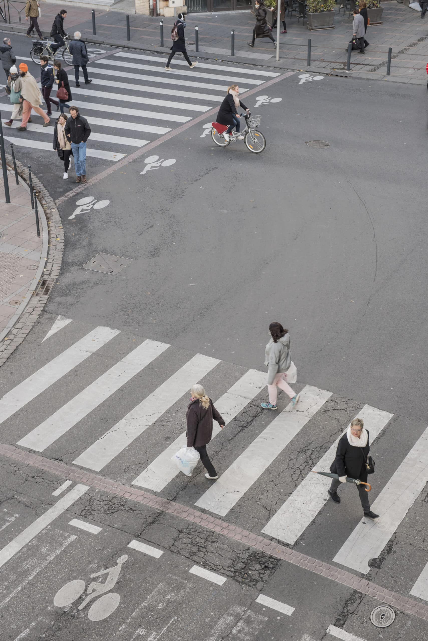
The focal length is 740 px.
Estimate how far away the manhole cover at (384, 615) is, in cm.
774.2
